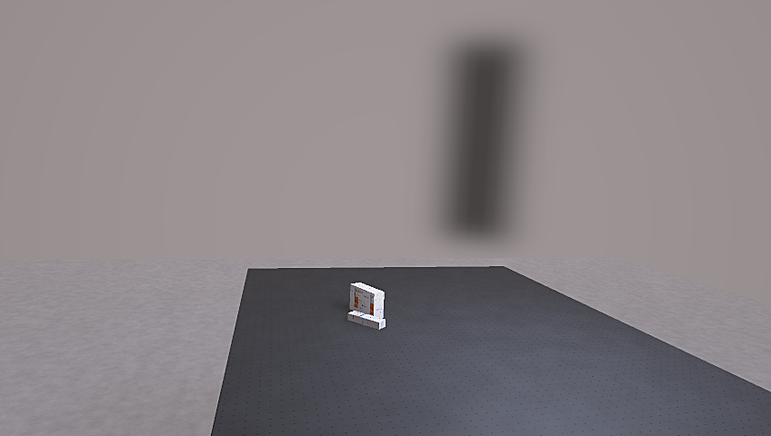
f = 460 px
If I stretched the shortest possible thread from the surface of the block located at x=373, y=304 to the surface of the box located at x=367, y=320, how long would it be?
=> about 15mm
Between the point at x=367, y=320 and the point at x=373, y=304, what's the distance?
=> about 45mm
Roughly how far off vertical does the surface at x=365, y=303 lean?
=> about 0 degrees
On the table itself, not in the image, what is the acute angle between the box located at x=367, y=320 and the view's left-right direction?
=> about 36 degrees
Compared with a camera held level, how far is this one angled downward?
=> about 7 degrees
